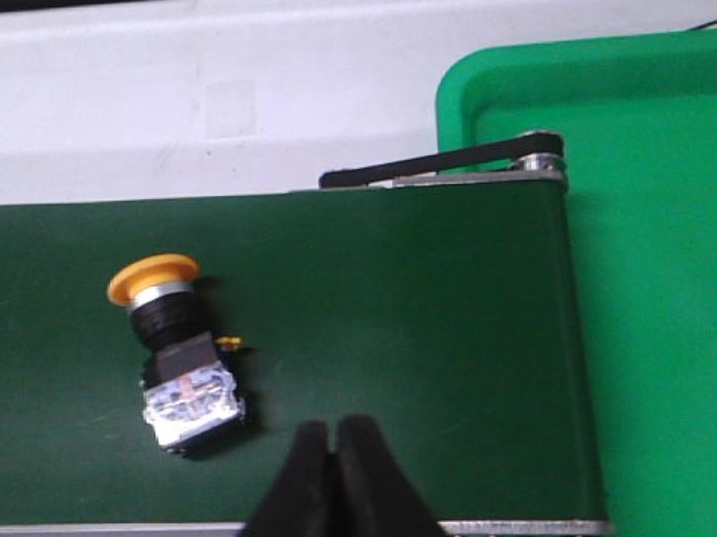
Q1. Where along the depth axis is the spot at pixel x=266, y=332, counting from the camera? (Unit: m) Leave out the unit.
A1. 0.323

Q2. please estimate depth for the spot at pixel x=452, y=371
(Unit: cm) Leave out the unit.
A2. 31.1

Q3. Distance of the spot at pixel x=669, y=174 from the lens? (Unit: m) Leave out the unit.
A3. 0.414

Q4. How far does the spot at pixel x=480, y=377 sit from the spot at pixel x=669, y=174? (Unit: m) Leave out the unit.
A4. 0.186

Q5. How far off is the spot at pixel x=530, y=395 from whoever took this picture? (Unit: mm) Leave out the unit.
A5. 305

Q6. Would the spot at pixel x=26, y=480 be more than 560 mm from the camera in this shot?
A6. Nope.

